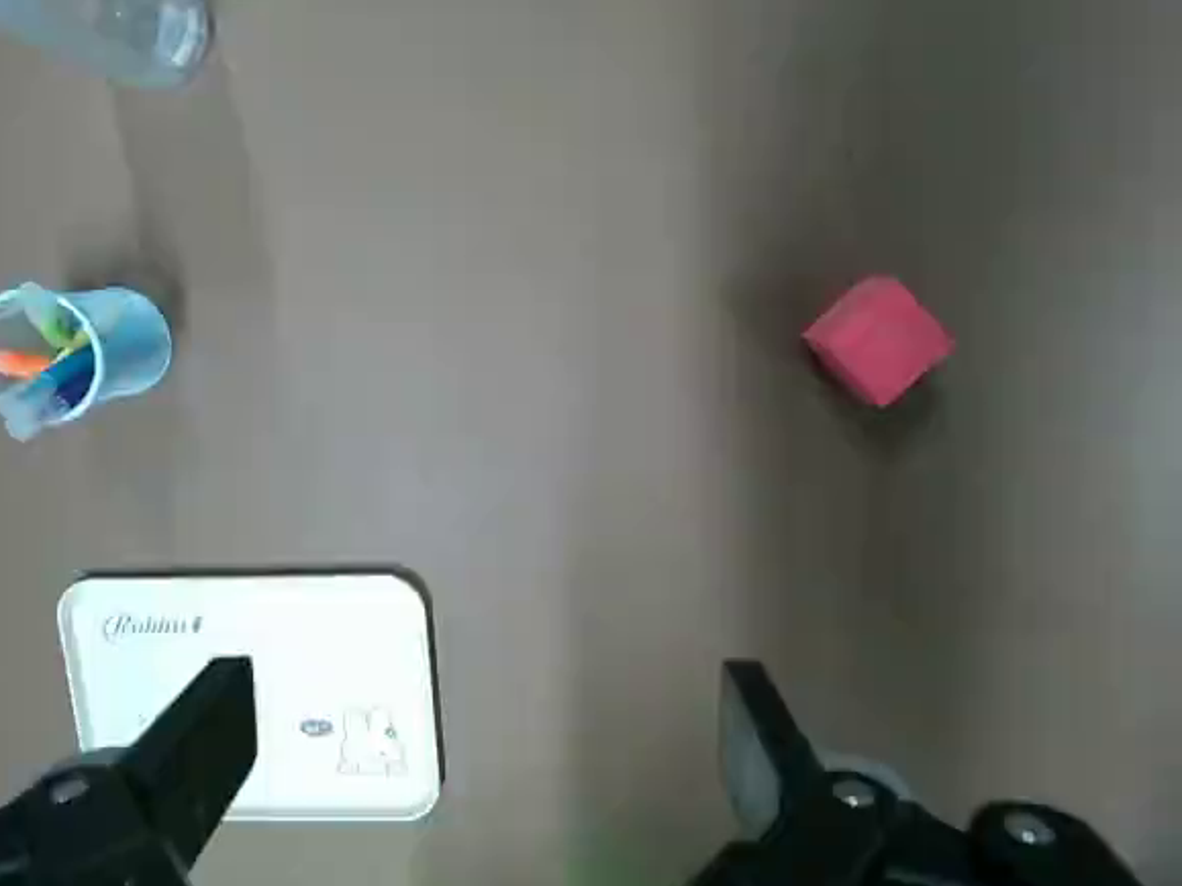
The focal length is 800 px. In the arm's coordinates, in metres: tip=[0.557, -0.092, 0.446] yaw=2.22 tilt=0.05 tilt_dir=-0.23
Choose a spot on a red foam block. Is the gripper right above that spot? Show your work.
Red foam block: at (876, 339)
Going straight down, the gripper lands at: (557, 387)
Offset right in the image: about 0.211 m
Offset up in the image: about 0.041 m
Image right, in the arm's axes = (cos(yaw), sin(yaw)) = (cos(2.22), sin(2.22)) = (-0.605, 0.797)
Image up, in the arm's axes = (-sin(yaw), cos(yaw)) = (-0.797, -0.605)
Move = offset right * image right + offset up * image up = 0.211 * (-0.605, 0.797) + 0.041 * (-0.797, -0.605) = (-0.160, 0.143) m
New position = tip + move = (0.557, -0.092) + (-0.160, 0.143) = (0.397, 0.051) m
Length of the move = sqrt((-0.160)^2 + 0.143^2) = 0.215 m
Lined up (within 0.02 m)? 0.215 >= 0.02, so no
